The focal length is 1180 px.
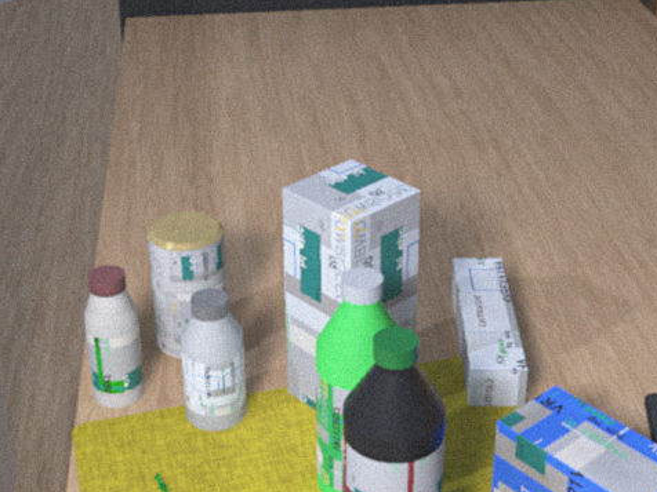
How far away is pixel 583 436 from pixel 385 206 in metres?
0.22

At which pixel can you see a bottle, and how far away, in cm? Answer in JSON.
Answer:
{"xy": [392, 466], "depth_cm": 78.3}

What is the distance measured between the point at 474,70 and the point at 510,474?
898 mm

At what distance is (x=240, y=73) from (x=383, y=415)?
982mm

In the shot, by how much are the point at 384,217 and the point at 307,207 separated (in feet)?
0.20

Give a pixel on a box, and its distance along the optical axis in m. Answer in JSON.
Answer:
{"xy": [487, 332], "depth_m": 1.037}

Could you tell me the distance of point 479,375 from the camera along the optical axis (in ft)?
3.26

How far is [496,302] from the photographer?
3.541 feet

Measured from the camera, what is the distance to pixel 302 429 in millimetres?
986

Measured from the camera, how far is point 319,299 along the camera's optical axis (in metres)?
0.94

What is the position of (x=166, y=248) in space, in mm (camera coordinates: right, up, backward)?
(-139, -2, -1012)

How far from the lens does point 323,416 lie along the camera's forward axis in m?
0.88

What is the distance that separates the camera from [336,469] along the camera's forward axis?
0.89 metres

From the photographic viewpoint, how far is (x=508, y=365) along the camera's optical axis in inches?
39.16

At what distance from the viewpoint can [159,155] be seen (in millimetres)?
1445

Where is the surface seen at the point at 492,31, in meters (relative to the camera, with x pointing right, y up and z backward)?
(0.254, 0.334, -1.824)
